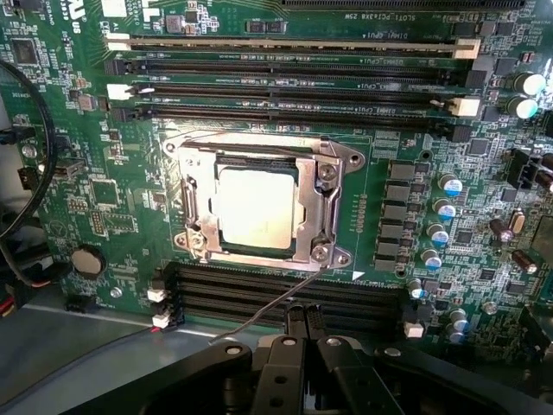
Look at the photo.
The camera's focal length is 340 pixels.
**Question:** what depth is the cpu at
[1] 9.6 centimeters
[2] 31.8 centimeters
[3] 58.0 centimeters
[4] 17.4 centimeters
**Answer:** [4]

**Question:** The cpu width?
[1] 2.4 centimeters
[2] 4.4 centimeters
**Answer:** [2]

